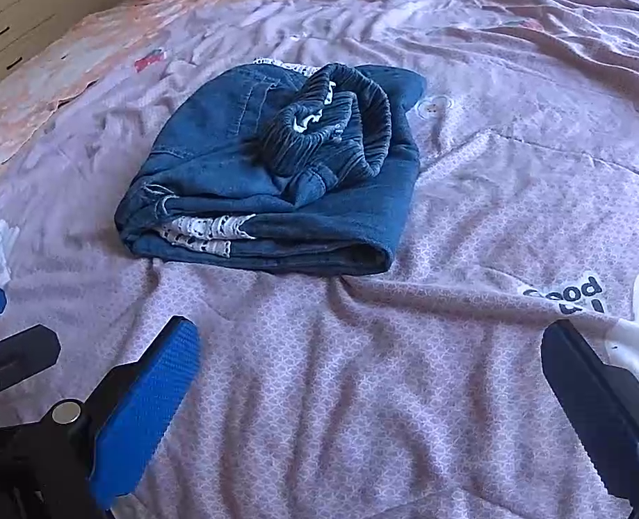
| farther from lens, the spot at pixel x=612, y=219 or the spot at pixel x=400, y=147 | The spot at pixel x=400, y=147 |
| shallower of the spot at pixel x=273, y=137 and the spot at pixel x=314, y=502 | The spot at pixel x=314, y=502 |
| Distance (the spot at pixel x=400, y=147, the spot at pixel x=240, y=164) | 4.2 in |
| the spot at pixel x=314, y=502 to the spot at pixel x=238, y=383 straight line | 2.8 in |
| the spot at pixel x=238, y=383 distance to camera | 8.2 in |
| 3D distance between the spot at pixel x=612, y=219 and the spot at pixel x=602, y=146 | 3.1 in |
